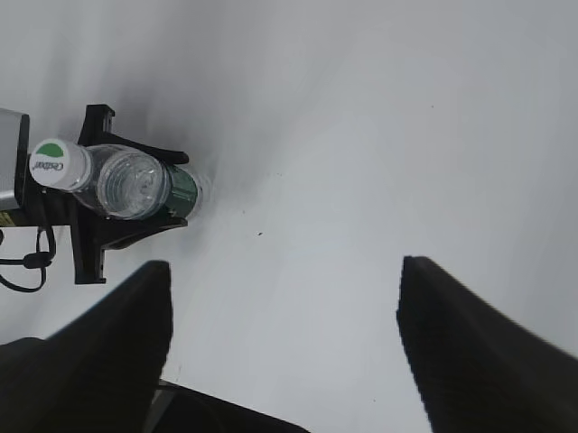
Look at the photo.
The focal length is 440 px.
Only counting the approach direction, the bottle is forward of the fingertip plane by 0.206 meters.
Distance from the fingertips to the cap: 0.220 meters.
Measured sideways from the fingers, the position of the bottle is 0.122 meters to the left.
